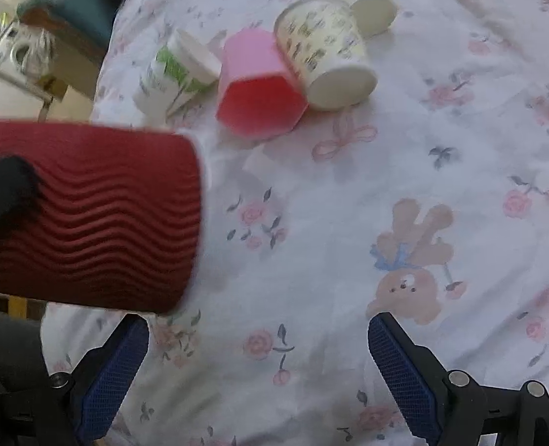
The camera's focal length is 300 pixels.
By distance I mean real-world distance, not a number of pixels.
Query: How far do you reckon the spot at (184,155) is from the spot at (411,238)? Round it. Use a full sentence.
Result: The 3D distance between the spot at (184,155) and the spot at (411,238) comes to 5 inches.
Query: Pick the farther one: the spot at (411,238) or the spot at (461,303). Use a full sentence.
Result: Out of the spot at (411,238) and the spot at (461,303), the one further from the camera is the spot at (411,238).
Query: What's the distance from my viewpoint to the spot at (184,155)? Round it. Use a full sentence.
Result: The camera sees the spot at (184,155) at a depth of 4 inches.
Query: Which of the spot at (40,307) and the spot at (425,97) is at the greater distance from the camera? Use a full sentence.
Result: Checking the spot at (40,307) against the spot at (425,97), the farther from the camera turns out to be the spot at (40,307).
Query: What's the range from the camera to the spot at (496,344)? Round it. Use a full sentence.
Result: Relative to the camera, the spot at (496,344) sits at a depth of 5 inches.
